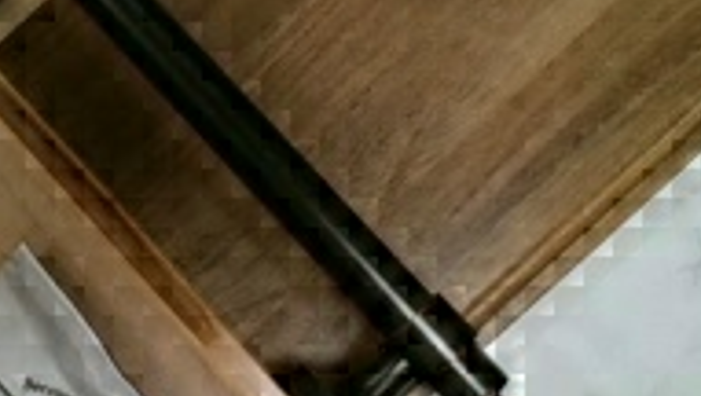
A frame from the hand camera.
> Need to know the nearer one: the point at (321, 207) or the point at (640, 82).
The point at (321, 207).
> Quick one: depth of the point at (12, 188)?
0.425 meters.
> The point at (633, 203) is how far from the camera?
0.454 meters.
> Depth to the point at (365, 141), please.
0.453 meters.
> What's the camera's distance to the point at (273, 152)?
0.379 meters.
> Say the depth of the point at (9, 225).
0.424 meters.
